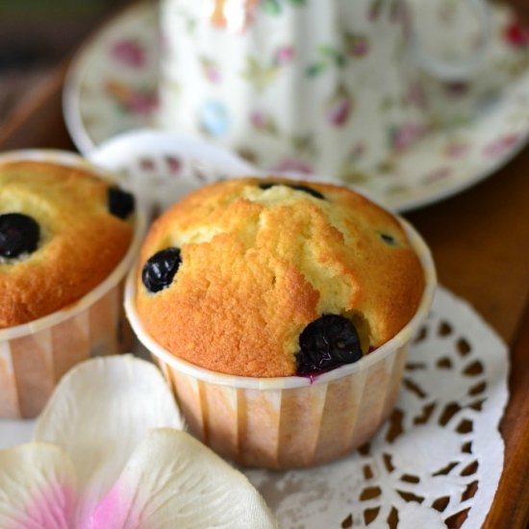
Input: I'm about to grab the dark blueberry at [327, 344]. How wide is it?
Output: 1.5cm
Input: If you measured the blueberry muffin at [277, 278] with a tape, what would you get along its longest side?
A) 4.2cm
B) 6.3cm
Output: B) 6.3cm
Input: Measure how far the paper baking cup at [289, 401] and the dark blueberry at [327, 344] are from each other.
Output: 1.7cm
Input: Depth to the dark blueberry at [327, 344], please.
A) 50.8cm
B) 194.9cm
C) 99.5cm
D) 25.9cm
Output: D) 25.9cm
